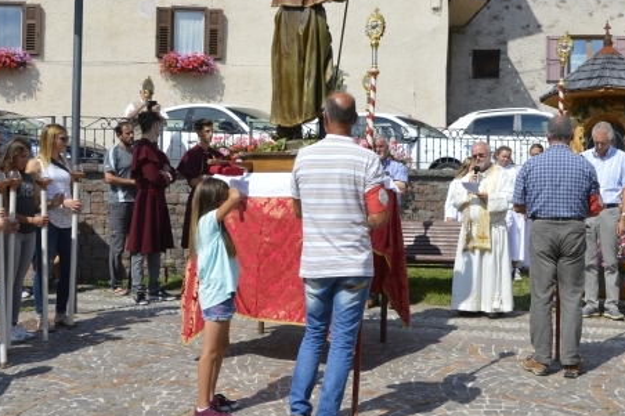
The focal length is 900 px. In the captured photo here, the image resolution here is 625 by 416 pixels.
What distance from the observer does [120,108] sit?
24.1 m

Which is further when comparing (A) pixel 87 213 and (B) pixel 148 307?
(A) pixel 87 213

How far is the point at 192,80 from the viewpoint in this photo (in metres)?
24.1

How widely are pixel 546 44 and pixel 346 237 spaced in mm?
23926

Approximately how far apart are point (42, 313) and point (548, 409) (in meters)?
4.40

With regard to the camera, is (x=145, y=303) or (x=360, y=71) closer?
(x=145, y=303)

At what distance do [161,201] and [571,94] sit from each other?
550 cm

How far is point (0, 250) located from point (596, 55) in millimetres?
8453

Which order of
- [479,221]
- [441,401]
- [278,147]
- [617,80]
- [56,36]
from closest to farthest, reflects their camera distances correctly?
[441,401], [278,147], [479,221], [617,80], [56,36]

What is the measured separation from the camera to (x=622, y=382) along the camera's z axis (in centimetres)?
674

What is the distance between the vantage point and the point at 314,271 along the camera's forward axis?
5.21 m

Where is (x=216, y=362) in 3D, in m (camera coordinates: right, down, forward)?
(-0.60, 0.96, 5.67)

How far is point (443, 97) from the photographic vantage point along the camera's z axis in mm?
24436

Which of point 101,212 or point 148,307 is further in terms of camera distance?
point 101,212

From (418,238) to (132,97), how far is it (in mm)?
14810

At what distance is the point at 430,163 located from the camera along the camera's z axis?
16.8 m

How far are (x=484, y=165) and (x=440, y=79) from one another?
14.8 meters

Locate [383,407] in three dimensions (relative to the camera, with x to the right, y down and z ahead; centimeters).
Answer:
(47, 131, 603)

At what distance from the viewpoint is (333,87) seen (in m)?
8.46

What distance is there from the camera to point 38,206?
807 cm

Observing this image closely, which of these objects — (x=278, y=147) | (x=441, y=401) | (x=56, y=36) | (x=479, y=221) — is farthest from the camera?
(x=56, y=36)

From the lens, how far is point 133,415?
5794mm

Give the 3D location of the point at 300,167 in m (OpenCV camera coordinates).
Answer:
(-0.07, -0.24, 5.32)
